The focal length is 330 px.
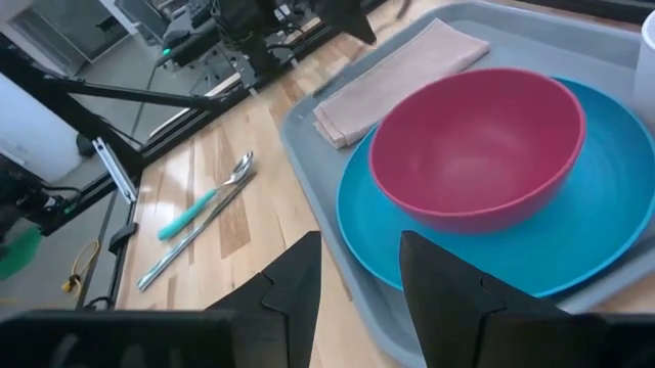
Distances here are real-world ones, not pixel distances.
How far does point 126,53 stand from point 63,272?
2.958m

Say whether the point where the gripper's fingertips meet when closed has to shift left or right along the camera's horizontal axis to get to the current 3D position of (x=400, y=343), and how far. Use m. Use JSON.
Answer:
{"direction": "right", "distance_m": 0.041}

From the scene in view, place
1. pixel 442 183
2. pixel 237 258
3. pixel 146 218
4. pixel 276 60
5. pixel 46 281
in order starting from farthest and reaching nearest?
pixel 46 281, pixel 276 60, pixel 146 218, pixel 237 258, pixel 442 183

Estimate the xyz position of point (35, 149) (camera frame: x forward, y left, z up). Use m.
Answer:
(3.413, 3.061, 0.376)

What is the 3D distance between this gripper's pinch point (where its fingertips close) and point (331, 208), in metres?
0.258

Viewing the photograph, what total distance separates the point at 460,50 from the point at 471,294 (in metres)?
0.453

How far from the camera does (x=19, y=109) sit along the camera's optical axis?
3246 mm

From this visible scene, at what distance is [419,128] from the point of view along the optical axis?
307 millimetres

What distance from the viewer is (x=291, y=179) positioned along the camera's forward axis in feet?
1.495

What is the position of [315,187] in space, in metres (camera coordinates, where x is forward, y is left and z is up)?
(0.395, 0.015, -0.002)

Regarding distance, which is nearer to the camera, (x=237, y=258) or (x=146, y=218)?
(x=237, y=258)

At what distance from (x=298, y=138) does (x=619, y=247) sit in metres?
0.388

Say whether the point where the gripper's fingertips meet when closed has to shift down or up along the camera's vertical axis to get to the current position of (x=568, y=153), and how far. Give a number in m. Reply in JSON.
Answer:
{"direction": "up", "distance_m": 0.040}

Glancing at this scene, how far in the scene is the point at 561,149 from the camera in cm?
23.5

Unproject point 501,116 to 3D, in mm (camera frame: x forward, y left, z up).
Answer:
(286, -151, 61)

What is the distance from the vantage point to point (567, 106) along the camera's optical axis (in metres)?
0.226

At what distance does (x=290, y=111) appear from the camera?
530 mm

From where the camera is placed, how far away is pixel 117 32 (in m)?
4.157

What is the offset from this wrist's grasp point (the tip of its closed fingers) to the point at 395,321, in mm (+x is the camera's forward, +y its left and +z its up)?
(153, -43, -89)

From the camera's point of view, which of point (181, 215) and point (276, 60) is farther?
point (276, 60)

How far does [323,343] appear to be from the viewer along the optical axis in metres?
0.283

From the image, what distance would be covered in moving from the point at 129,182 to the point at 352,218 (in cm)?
56.6

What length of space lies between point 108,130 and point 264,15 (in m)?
0.396

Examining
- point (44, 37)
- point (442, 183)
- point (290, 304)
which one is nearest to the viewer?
point (290, 304)

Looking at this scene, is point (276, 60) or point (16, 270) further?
point (16, 270)

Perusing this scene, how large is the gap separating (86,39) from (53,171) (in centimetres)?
170.0

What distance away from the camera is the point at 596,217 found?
0.234 metres
